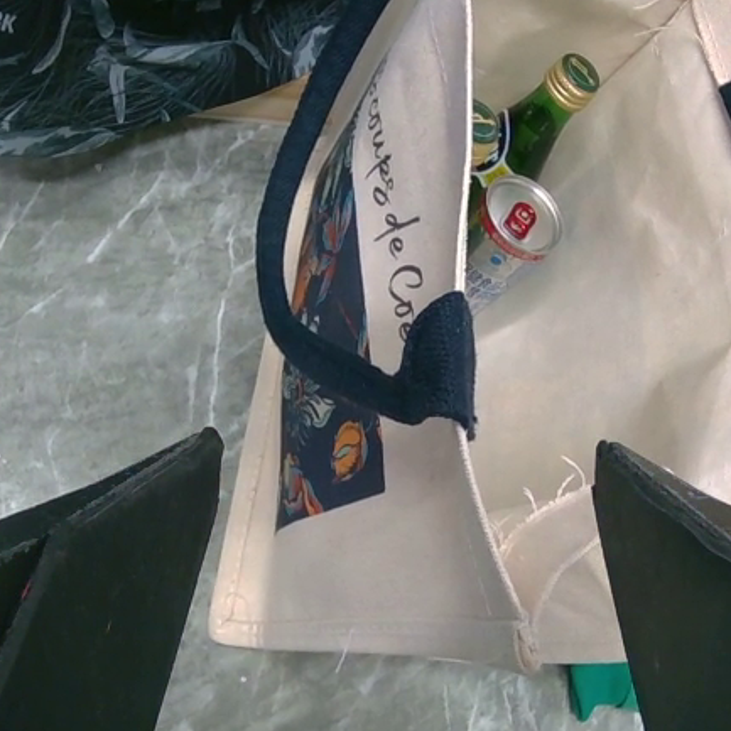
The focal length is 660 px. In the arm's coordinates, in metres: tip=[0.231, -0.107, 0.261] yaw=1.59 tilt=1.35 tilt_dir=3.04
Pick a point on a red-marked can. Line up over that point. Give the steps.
Red-marked can: at (514, 227)
Going straight down, the gripper lands at: (205, 583)
Error right in the image ≈ 0.114 m
Error up in the image ≈ 0.182 m
Image right, in the arm's axes = (cos(yaw), sin(yaw)) = (cos(1.59), sin(1.59)) = (-0.019, 1.000)
Image up, in the arm's axes = (-sin(yaw), cos(yaw)) = (-1.000, -0.019)
Move = error right × image right + error up × image up = 0.114 × (-0.019, 1.000) + 0.182 × (-1.000, -0.019) = (-0.184, 0.111) m
Goal = tip + move = (0.231, -0.107) + (-0.184, 0.111) = (0.047, 0.004) m
Length of the move = √((-0.184)² + 0.111²) = 0.215 m
Lined up already (within 0.02 m)? 0.215 ≥ 0.02, so no
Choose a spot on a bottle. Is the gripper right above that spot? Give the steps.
Bottle: at (532, 124)
Going straight down, the gripper lands at: (205, 583)
Error right in the image ≈ 0.117 m
Error up in the image ≈ 0.243 m
Image right, in the arm's axes = (cos(yaw), sin(yaw)) = (cos(1.59), sin(1.59)) = (-0.019, 1.000)
Image up, in the arm's axes = (-sin(yaw), cos(yaw)) = (-1.000, -0.019)
Move = error right × image right + error up × image up = 0.117 × (-0.019, 1.000) + 0.243 × (-1.000, -0.019) = (-0.245, 0.112) m
Goal = tip + move = (0.231, -0.107) + (-0.245, 0.112) = (-0.014, 0.005) m
Length of the move = √((-0.245)² + 0.112²) = 0.269 m
Lined up (within 0.02 m)? 0.269 ≥ 0.02, so no
